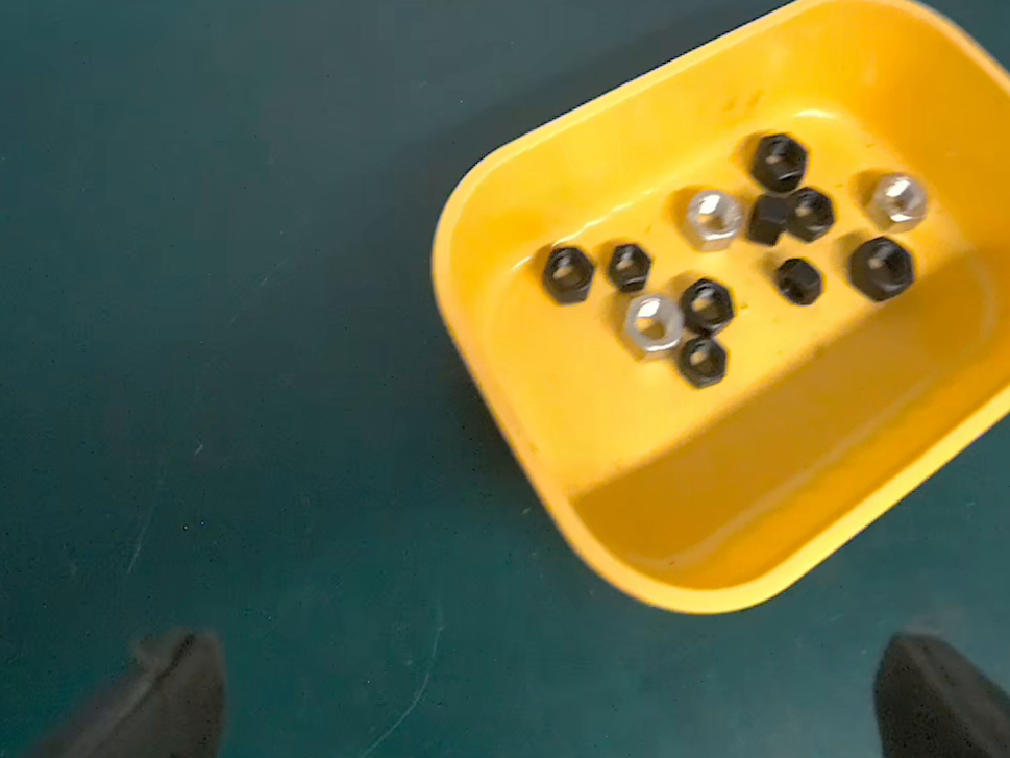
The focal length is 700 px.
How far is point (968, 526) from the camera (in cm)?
27.4
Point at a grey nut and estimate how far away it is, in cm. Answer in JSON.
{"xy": [897, 204], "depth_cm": 32.9}
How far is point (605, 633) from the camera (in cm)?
25.0
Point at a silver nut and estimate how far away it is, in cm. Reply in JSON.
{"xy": [710, 213], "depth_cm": 32.0}
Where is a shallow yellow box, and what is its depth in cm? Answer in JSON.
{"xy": [703, 491], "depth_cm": 26.9}
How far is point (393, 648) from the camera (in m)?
0.244
